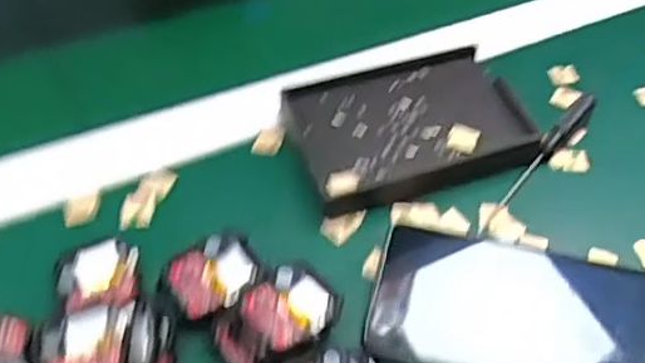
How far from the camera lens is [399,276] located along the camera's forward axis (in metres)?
0.40

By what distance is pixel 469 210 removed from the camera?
0.43m

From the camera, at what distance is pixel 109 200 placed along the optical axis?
0.44 m

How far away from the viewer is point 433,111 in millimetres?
457

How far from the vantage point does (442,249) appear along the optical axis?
40.3 cm

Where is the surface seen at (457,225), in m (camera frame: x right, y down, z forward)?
(0.076, 0.025, 0.422)

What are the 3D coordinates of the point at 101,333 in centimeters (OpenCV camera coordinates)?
(-9.6, 6.6, 35.0)

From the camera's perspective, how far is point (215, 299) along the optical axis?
1.229 feet

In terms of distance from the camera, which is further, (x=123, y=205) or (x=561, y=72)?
(x=561, y=72)

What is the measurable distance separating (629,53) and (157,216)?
0.34 meters

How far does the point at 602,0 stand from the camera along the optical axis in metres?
0.55

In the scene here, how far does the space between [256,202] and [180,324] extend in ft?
0.29

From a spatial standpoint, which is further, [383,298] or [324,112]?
[324,112]

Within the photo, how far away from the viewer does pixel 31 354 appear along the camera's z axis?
1.139ft

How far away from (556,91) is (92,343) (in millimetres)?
317

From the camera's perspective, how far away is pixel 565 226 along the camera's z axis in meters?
0.42

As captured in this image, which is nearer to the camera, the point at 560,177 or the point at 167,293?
the point at 167,293

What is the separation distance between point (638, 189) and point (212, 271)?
250 millimetres

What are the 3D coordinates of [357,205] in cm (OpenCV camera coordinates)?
(2.0, 1.3, 42.1)

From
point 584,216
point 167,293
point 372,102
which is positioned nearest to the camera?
point 167,293

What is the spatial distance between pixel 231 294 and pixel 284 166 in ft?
0.33

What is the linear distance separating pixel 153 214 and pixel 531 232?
20.8cm

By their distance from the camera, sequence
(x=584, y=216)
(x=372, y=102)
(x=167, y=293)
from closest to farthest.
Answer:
1. (x=167, y=293)
2. (x=584, y=216)
3. (x=372, y=102)
